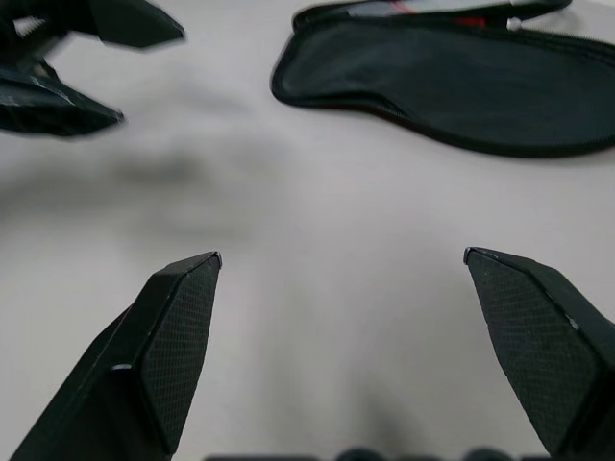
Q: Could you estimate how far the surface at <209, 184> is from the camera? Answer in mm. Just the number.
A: 247
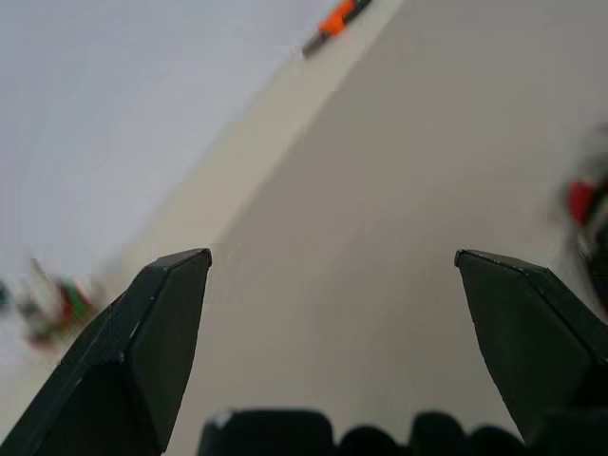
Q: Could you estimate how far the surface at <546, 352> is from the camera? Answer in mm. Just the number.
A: 67
